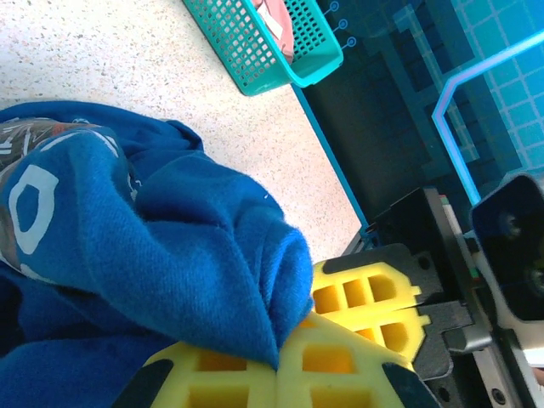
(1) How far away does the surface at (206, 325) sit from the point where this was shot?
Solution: 6.5 cm
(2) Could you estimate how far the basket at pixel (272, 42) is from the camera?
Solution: 43.4 cm
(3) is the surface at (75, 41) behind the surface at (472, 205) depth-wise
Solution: no
